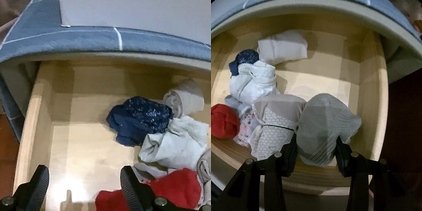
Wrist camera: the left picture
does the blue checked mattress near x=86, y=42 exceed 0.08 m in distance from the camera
yep

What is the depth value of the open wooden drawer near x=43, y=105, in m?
The camera is 0.206 m from the open wooden drawer near x=43, y=105.

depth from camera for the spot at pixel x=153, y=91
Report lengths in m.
0.312 m or so.

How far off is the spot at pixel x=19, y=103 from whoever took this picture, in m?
About 0.220 m.

